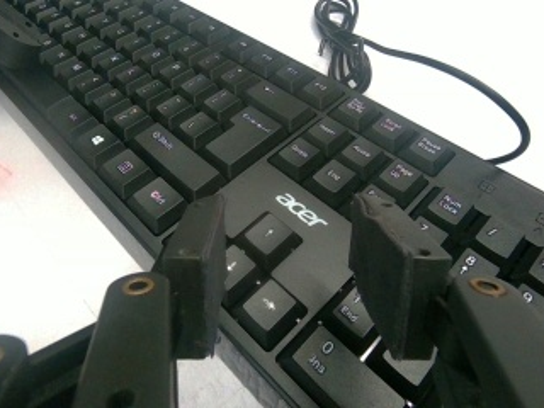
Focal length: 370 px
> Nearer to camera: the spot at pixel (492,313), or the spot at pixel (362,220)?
the spot at pixel (492,313)
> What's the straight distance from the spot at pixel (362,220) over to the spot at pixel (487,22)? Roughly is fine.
~0.27 m
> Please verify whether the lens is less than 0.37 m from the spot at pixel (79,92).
yes
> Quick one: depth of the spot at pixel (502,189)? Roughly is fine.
~0.15 m
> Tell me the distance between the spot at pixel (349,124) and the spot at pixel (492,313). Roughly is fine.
~0.12 m
